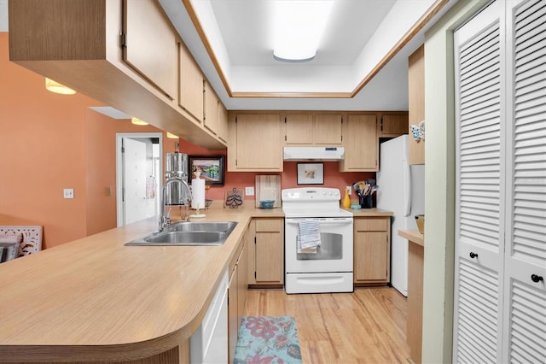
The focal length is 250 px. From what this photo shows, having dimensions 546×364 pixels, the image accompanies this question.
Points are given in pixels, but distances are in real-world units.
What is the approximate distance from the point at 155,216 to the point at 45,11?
187 cm

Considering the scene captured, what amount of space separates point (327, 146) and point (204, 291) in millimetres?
2663

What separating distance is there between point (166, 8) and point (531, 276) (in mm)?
1912

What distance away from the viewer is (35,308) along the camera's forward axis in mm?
698

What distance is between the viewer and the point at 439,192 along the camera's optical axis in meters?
1.37

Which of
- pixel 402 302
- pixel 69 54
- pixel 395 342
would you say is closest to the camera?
pixel 69 54

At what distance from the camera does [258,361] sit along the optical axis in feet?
5.84

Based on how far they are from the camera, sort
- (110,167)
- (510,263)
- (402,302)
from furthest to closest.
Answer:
(110,167), (402,302), (510,263)

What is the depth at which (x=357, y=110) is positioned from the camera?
319cm

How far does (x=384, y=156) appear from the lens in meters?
3.10

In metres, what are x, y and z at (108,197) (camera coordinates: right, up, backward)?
(-2.51, -0.24, -3.88)

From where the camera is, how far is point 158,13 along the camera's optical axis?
119cm

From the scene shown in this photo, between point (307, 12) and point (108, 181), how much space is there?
3.70 metres

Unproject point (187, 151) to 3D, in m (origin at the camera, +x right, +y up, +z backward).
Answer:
(-1.15, 0.41, -3.40)

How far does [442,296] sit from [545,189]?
766 millimetres

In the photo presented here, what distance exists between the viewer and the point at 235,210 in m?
3.07

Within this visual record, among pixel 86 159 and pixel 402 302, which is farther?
pixel 86 159

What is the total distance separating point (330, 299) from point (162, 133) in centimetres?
303

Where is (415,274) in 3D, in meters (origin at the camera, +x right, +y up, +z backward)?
(0.95, -0.62, -1.70)

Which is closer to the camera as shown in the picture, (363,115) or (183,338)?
(183,338)

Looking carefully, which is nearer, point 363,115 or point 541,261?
point 541,261

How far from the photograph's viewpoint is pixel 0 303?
73 centimetres

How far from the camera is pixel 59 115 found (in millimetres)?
3139
